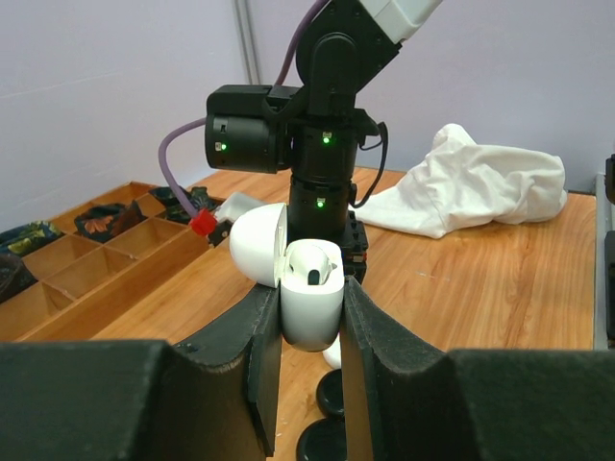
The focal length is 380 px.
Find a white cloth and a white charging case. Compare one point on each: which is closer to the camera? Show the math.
White cloth: at (468, 184), depth ≈ 54.0 cm
White charging case: at (261, 254), depth ≈ 11.4 cm
Compare the depths: 11.4 < 54.0
Closer to the camera: white charging case
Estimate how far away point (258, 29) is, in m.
0.855
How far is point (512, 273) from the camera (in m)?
0.445
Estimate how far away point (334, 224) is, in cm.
34.1
